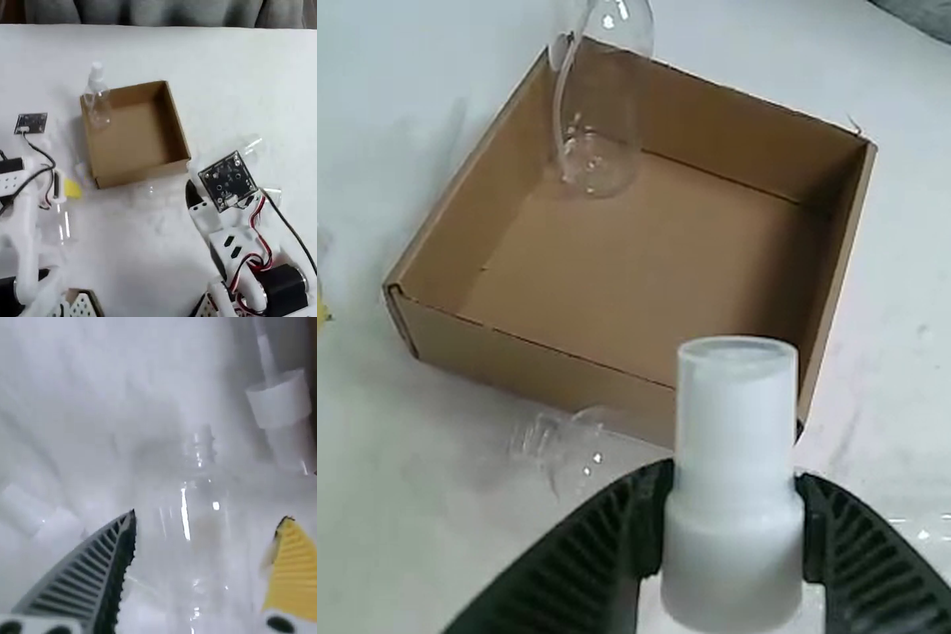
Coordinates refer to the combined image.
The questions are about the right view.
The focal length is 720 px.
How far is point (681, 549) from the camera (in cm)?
12.0
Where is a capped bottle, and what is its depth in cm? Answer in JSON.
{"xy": [598, 119], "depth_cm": 32.2}
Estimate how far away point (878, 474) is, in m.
0.302
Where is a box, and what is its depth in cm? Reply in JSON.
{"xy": [448, 318], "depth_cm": 25.2}
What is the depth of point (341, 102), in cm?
34.8
